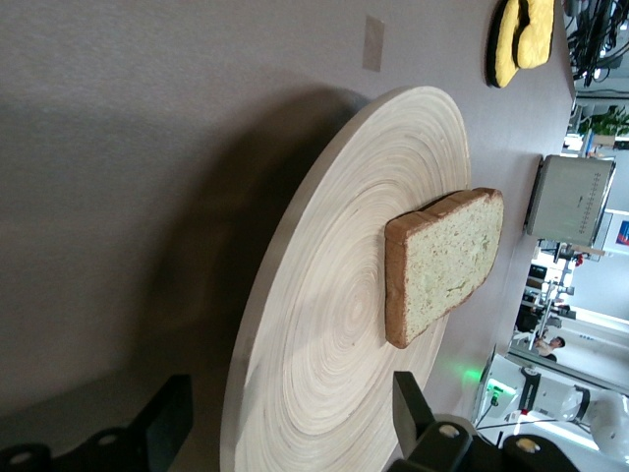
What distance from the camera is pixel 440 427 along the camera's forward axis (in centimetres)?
10.9

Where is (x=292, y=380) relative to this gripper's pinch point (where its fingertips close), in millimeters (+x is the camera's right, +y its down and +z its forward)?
(-4, 18, 54)

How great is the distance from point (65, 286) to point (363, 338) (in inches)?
8.73

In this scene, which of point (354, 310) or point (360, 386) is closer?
point (354, 310)

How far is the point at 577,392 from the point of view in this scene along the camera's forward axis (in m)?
1.093

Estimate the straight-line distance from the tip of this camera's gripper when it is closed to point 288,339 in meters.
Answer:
0.039

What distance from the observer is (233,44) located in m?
0.154

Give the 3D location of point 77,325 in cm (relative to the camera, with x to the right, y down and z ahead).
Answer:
(-8.2, 2.9, 12.9)

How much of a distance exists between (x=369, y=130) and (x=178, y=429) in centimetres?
14.6

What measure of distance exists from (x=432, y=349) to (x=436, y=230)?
15.0 cm

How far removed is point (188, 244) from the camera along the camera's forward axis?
15.9cm

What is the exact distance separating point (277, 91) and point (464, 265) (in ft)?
0.781

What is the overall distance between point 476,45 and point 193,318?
404 mm

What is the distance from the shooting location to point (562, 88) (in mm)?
1152

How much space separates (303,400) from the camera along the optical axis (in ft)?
0.779

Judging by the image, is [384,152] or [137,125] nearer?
[137,125]

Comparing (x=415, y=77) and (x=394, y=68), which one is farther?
(x=415, y=77)

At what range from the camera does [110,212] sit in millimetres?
129

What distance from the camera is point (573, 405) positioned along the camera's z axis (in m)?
1.097

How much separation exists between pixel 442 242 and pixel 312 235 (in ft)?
0.529

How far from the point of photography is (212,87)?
150 mm

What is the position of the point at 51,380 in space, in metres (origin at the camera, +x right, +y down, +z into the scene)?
(-0.089, 0.047, 0.126)

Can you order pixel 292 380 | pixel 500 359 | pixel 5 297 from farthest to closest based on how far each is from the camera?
pixel 500 359 → pixel 292 380 → pixel 5 297

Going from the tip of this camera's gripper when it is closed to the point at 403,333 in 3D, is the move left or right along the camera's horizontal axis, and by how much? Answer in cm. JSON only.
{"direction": "right", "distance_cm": 8.2}

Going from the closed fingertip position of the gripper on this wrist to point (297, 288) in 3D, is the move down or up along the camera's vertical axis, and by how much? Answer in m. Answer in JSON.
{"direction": "up", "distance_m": 0.038}

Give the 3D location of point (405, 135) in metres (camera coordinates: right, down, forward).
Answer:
(0.053, -0.064, 0.230)

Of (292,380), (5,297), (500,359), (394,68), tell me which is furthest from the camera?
(500,359)
